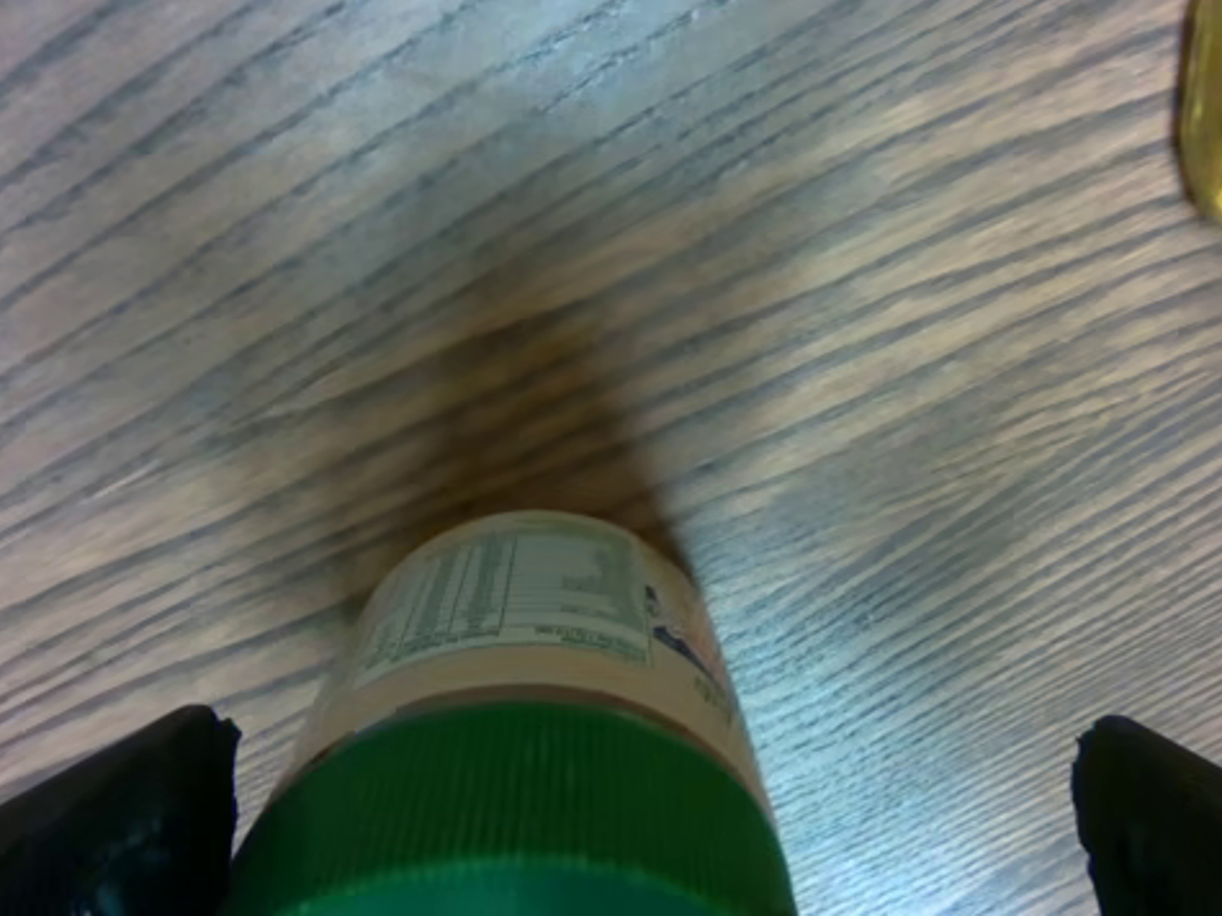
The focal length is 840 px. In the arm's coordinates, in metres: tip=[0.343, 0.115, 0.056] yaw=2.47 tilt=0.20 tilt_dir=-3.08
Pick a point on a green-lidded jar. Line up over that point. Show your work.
Green-lidded jar: at (520, 778)
Going straight down, the gripper lands at: (675, 754)
Offset right in the image ≈ -0.016 m
Offset up in the image ≈ 0.009 m, after correcting for the viewing angle (in raw pixels, the point is below the landing spot)
Image right, in the arm's axes = (cos(yaw), sin(yaw)) = (cos(2.47), sin(2.47)) = (-0.783, 0.622)
Image up, in the arm's axes = (-sin(yaw), cos(yaw)) = (-0.622, -0.783)
Move = offset right × image right + offset up × image up = -0.016 × (-0.783, 0.622) + 0.009 × (-0.622, -0.783) = (0.007, -0.017) m
New position = tip + move = (0.343, 0.115) + (0.007, -0.017) = (0.350, 0.098) m
Length of the move = √(0.007² + (-0.017)²) = 0.018 m
Lined up before the move (within 0.02 m)? 0.018 < 0.02, so yes
